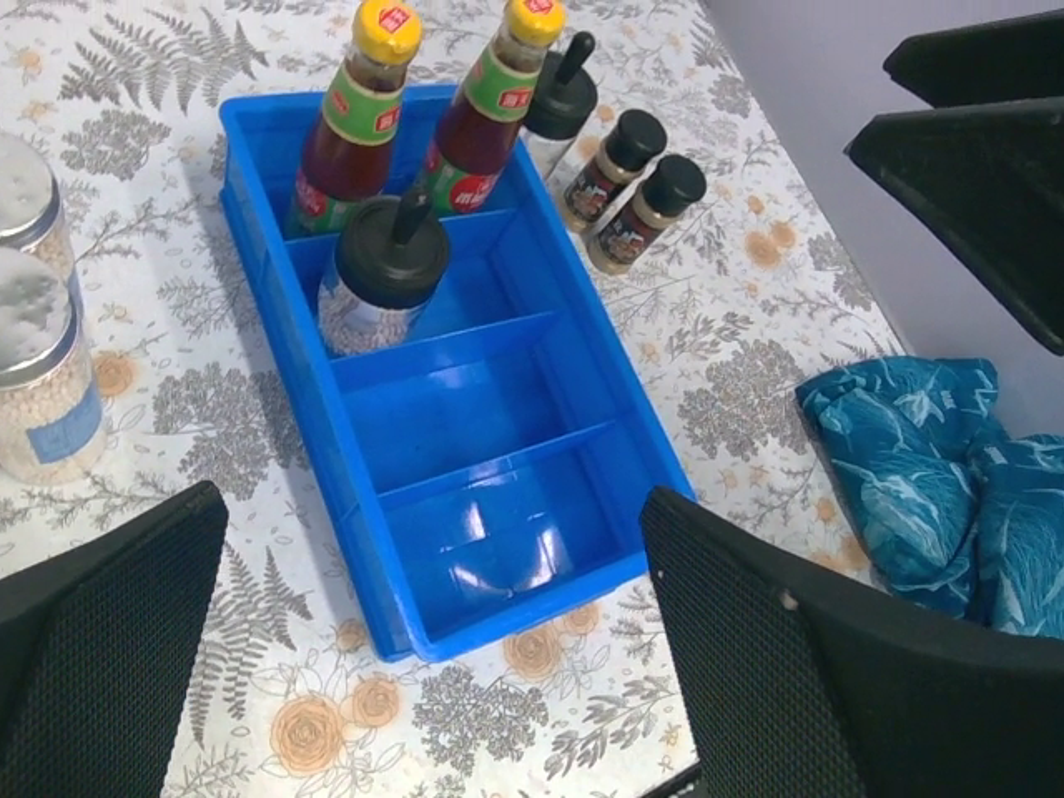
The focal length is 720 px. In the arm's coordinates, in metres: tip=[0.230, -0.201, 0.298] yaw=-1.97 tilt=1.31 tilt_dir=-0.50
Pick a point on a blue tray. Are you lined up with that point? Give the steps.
Blue tray: at (532, 506)
Spot straight below the gripper: (269, 640)
Offset right in the image: about 0.166 m
Offset up in the image: about 0.094 m
Image right, in the arm's axes = (cos(yaw), sin(yaw)) = (cos(-1.97), sin(-1.97)) = (-0.389, -0.921)
Image up, in the arm's axes = (-sin(yaw), cos(yaw)) = (0.921, -0.389)
Move = offset right * image right + offset up * image up = 0.166 * (-0.389, -0.921) + 0.094 * (0.921, -0.389) = (0.022, -0.189) m
Target = tip + move = (0.230, -0.201) + (0.022, -0.189) = (0.252, -0.390) m
Distance to move = sqrt(0.022^2 + (-0.189)^2) = 0.190 m
Lined up (within 0.02 m)? 0.190 >= 0.02, so no
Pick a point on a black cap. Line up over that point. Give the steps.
Black cap: at (391, 250)
Spot straight below the gripper: (269, 640)
Offset right in the image: about 0.032 m
Offset up in the image: about 0.191 m
Image right, in the arm's axes = (cos(yaw), sin(yaw)) = (cos(-1.97), sin(-1.97)) = (-0.389, -0.921)
Image up, in the arm's axes = (-sin(yaw), cos(yaw)) = (0.921, -0.389)
Move = offset right * image right + offset up * image up = 0.032 * (-0.389, -0.921) + 0.191 * (0.921, -0.389) = (0.163, -0.104) m
Target = tip + move = (0.230, -0.201) + (0.163, -0.104) = (0.393, -0.305) m
Distance to move = sqrt(0.163^2 + (-0.104)^2) = 0.193 m
Lined up to begin with (within 0.02 m)? 0.193 >= 0.02, so no
